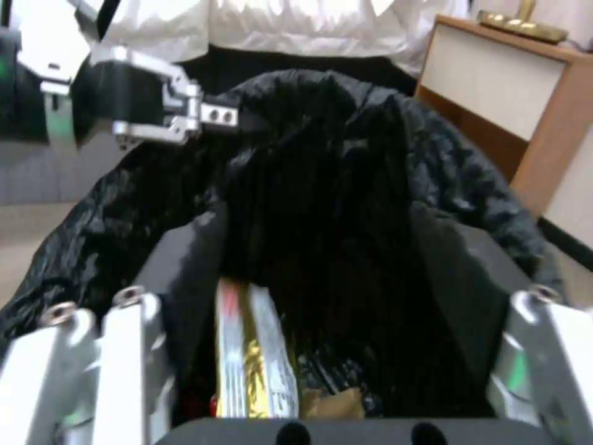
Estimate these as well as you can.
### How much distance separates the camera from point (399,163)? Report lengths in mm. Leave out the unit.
227

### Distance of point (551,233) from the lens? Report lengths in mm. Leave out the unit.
1000

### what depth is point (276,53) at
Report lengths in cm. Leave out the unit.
78.8

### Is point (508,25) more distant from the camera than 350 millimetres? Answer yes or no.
Yes

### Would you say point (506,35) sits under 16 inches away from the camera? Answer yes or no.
No

